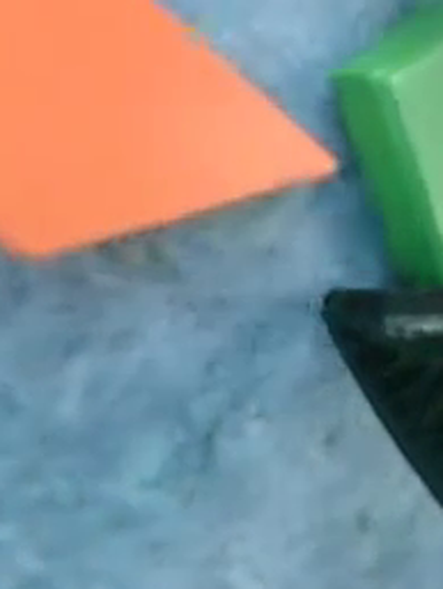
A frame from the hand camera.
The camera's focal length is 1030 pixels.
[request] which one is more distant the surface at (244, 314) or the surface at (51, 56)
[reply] The surface at (244, 314).
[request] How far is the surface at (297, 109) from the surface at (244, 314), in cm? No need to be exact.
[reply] 2 cm.
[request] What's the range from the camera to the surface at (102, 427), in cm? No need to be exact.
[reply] 10 cm.
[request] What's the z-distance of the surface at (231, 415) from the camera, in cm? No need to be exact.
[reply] 11 cm.
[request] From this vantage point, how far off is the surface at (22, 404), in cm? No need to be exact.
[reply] 9 cm.
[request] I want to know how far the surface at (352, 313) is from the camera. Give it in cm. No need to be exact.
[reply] 11 cm.
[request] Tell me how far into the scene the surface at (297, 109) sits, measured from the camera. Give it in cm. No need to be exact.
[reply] 11 cm.
